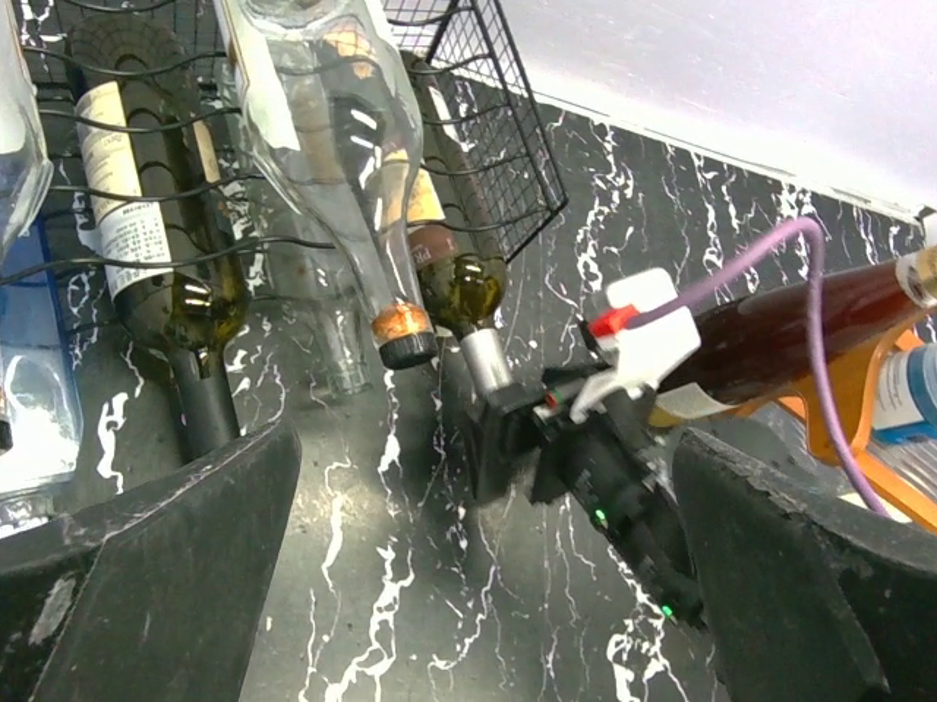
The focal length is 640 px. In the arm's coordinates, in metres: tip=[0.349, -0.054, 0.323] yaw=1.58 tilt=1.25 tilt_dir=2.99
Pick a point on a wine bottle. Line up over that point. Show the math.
Wine bottle: at (453, 240)
Where the gripper would land: (282, 526)
Gap right in the picture: about 0.082 m
Gap up in the picture: about 0.188 m
Picture right, in the arm's axes = (cos(yaw), sin(yaw)) = (cos(1.58), sin(1.58)) = (-0.009, 1.000)
Picture up, in the arm's axes = (-sin(yaw), cos(yaw)) = (-1.000, -0.009)
Move = gap right * picture right + gap up * picture up = 0.082 * (-0.009, 1.000) + 0.188 * (-1.000, -0.009) = (-0.189, 0.080) m
Target = tip + move = (0.349, -0.054) + (-0.189, 0.080) = (0.160, 0.026) m
Length of the move = sqrt((-0.189)^2 + 0.080^2) = 0.205 m
Already lined up (within 0.02 m)? 0.205 >= 0.02, so no
